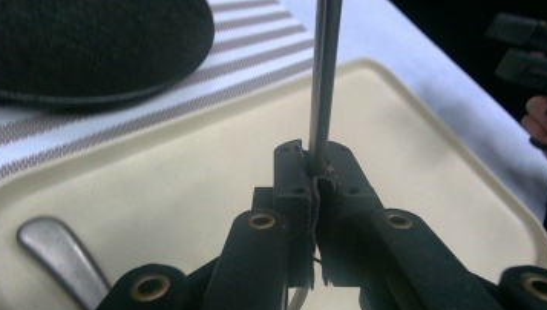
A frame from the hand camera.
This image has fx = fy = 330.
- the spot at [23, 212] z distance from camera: 14.8 cm
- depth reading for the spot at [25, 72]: 17.6 cm
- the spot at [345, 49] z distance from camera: 38.4 cm
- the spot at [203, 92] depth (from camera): 24.5 cm
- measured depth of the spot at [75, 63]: 19.8 cm
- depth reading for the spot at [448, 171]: 32.7 cm
